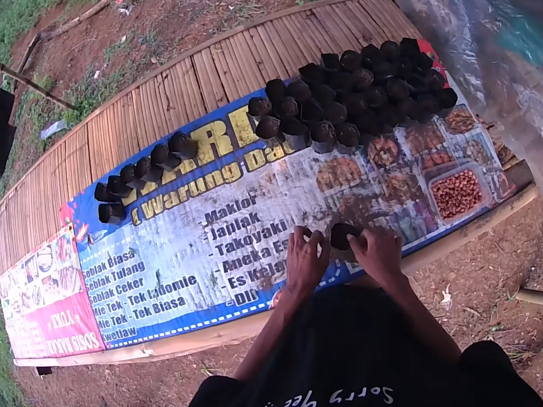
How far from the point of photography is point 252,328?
0.68m

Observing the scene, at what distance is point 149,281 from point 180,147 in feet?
1.30

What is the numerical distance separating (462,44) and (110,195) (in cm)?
129.2

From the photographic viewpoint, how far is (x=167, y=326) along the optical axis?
71.9 centimetres

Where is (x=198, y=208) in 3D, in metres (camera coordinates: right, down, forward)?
(-0.198, 0.014, 0.741)

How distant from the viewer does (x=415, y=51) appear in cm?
62.0

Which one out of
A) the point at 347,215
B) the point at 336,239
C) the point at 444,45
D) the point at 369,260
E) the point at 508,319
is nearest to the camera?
the point at 369,260

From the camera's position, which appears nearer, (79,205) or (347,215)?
(347,215)

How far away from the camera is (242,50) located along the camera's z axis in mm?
797

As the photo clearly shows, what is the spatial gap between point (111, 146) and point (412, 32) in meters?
1.09

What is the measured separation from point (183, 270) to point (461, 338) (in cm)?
153.1

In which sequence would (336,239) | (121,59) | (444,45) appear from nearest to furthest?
(336,239) < (444,45) < (121,59)

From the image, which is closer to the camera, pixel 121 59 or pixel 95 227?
pixel 95 227

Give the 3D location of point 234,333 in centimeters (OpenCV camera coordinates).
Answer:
(-10.3, 34.1, 67.7)

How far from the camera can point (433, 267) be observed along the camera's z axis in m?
1.27

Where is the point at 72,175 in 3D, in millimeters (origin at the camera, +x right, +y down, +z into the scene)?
(-787, -103, 891)

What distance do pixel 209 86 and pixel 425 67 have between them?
63.9cm

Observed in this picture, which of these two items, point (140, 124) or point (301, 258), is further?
point (140, 124)

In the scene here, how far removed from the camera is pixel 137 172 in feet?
2.40

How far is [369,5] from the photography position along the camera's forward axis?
2.436 feet

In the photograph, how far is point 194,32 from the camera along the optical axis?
210.3 centimetres

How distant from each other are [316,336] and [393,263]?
21.3cm

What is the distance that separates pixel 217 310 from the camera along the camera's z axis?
69.4 cm
